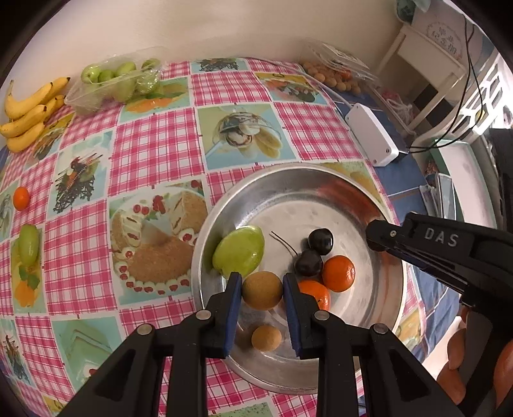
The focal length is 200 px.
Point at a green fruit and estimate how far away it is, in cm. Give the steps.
Location: (239, 252)
Edge pixels: (224, 237), (257, 265)
Apparent size = sqrt((257 - 224)^2 + (265 - 237)^2) = 43 px
Actual size ≈ 3.6 cm
Distance = focal length * actual size / apparent size = 200 * 3.6 / 43 = 16.7 cm
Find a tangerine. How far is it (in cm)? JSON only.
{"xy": [310, 287], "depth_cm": 16.3}
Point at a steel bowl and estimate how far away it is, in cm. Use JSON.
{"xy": [291, 200], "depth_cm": 21.7}
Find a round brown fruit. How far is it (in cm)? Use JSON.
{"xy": [262, 288], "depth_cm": 11.2}
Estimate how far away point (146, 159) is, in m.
0.202
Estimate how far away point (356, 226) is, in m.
0.225
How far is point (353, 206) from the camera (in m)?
0.221
